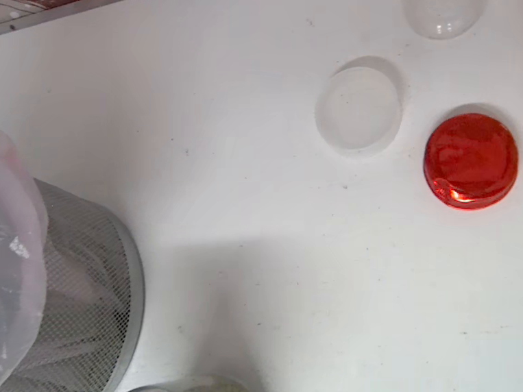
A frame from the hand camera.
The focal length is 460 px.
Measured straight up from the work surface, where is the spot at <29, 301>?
Measured up from the work surface, the spot at <29, 301> is at 15.0 centimeters.

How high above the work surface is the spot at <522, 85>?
Relative to the work surface, the height of the spot at <522, 85> is 0.0 centimeters.

